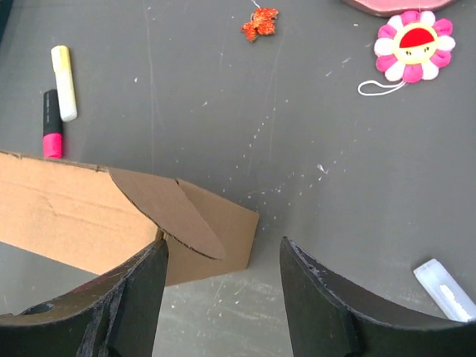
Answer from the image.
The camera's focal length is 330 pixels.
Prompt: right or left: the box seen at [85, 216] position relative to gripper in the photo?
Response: left

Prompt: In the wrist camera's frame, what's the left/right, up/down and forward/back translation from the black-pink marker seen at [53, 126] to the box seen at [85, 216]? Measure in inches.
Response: right: 6.2, down: 4.4 and back: 9.8

